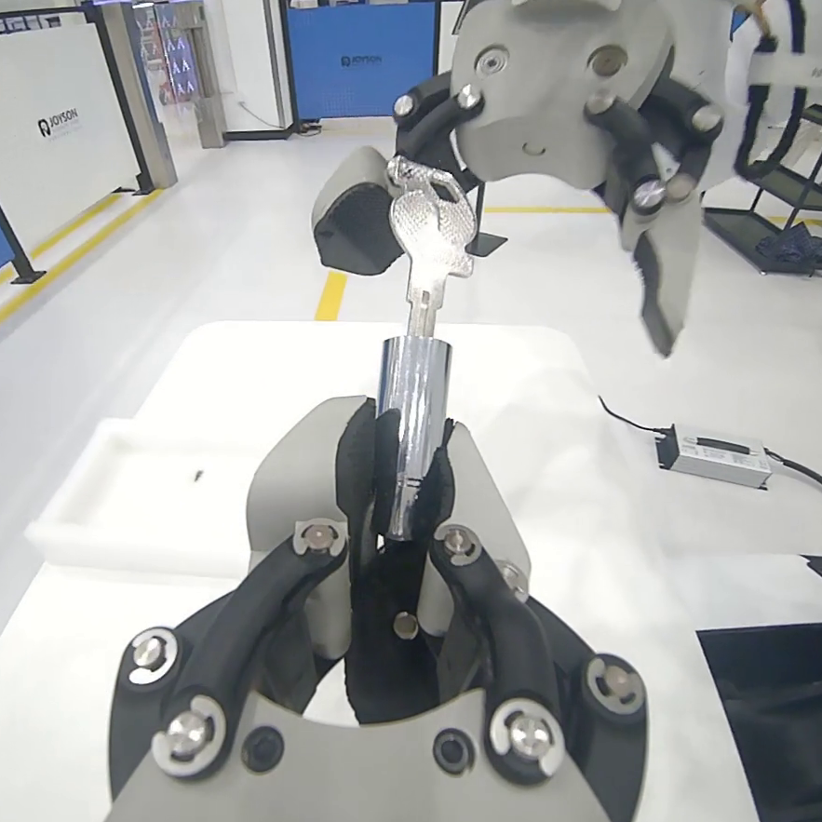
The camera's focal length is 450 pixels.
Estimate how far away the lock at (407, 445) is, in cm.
11.8
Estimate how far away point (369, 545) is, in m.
0.106
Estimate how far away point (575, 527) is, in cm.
43.4
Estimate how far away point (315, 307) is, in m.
2.002
